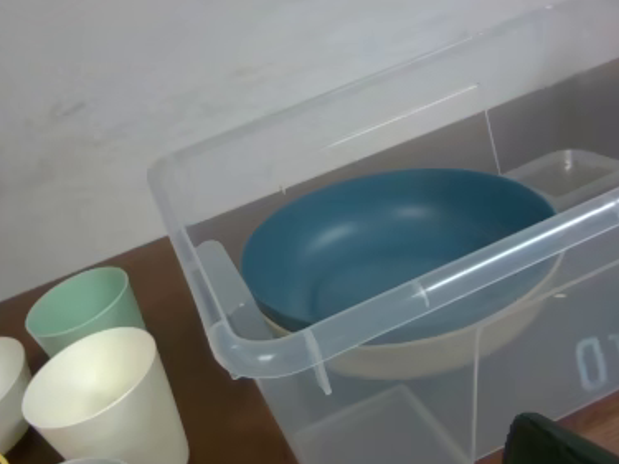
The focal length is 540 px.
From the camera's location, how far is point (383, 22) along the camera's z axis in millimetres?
617

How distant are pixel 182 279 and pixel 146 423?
25.9 cm

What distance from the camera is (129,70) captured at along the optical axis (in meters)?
0.543

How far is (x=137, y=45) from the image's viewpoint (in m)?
0.538

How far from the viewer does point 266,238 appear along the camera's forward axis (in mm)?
401

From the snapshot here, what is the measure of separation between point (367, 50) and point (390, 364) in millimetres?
485

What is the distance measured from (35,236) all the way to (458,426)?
0.500 m

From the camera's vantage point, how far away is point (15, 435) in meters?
0.362

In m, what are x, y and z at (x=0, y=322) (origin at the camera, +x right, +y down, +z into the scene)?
(-0.329, 0.096, 0.535)

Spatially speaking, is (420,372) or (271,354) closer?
(271,354)

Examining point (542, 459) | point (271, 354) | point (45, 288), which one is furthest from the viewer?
point (45, 288)

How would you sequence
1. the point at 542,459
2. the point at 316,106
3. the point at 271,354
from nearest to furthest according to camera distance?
the point at 542,459
the point at 271,354
the point at 316,106

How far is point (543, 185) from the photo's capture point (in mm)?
490

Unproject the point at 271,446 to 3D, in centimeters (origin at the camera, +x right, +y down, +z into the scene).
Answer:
(-2.3, 12.9, 31.5)

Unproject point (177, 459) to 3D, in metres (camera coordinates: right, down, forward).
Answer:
(-0.077, 0.133, 0.301)

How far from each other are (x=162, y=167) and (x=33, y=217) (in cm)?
26.7

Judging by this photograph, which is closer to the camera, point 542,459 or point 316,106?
point 542,459

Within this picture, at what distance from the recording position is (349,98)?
1.387 ft

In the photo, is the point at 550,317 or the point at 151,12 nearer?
the point at 550,317

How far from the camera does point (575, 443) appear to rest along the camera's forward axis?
8.3cm

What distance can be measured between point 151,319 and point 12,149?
0.792 feet

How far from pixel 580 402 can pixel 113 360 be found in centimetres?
26.1

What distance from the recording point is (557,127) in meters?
0.514
